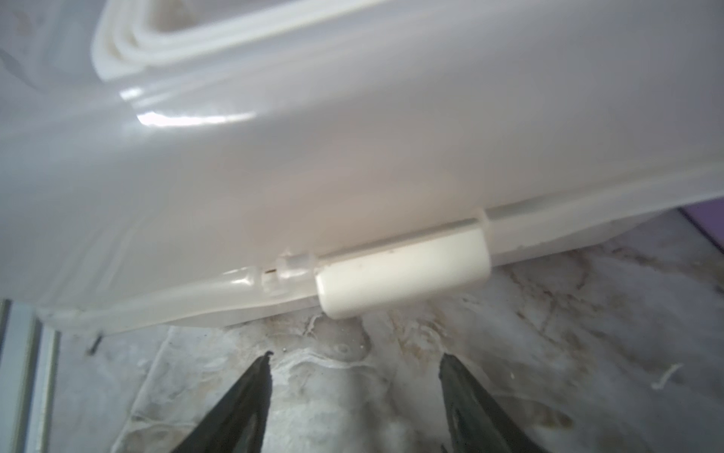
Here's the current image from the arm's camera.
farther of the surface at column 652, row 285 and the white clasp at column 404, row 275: the surface at column 652, row 285
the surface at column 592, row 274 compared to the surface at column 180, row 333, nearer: the surface at column 592, row 274
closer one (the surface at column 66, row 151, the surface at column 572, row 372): the surface at column 66, row 151
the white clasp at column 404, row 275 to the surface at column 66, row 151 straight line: 3.0 inches
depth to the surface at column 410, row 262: 2.7 inches
